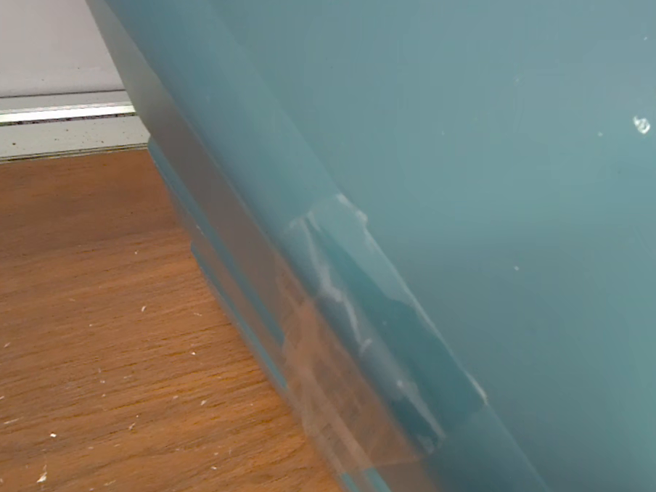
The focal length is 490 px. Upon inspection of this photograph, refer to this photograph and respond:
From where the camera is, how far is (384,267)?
0.08 m

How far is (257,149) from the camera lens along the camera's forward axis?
93mm

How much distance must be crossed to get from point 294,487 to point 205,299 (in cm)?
11.9

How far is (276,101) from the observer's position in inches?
3.76

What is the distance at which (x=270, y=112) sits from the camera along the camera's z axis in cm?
9.5

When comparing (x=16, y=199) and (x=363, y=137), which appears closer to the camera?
(x=363, y=137)

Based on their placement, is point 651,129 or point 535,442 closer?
point 535,442

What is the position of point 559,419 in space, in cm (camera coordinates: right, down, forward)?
(4.6, 3.3, 8.8)

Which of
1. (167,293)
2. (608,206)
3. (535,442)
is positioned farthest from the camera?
(167,293)

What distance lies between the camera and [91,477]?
29.1cm

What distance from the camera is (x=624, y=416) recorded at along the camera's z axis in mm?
88

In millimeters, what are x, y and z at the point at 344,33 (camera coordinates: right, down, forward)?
(5, -42, 112)

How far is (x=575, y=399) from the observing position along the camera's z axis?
89 millimetres

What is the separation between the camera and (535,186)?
0.347 feet

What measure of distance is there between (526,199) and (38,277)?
303mm

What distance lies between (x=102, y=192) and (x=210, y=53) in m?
0.28

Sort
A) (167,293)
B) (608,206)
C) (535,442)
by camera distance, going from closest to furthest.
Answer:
1. (535,442)
2. (608,206)
3. (167,293)

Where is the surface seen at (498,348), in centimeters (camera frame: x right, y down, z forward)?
(3.4, 2.0, 9.3)

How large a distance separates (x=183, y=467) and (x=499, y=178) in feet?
0.84

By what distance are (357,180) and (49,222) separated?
11.50 inches

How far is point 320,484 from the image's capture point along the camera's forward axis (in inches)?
11.38

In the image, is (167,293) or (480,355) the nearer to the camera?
(480,355)
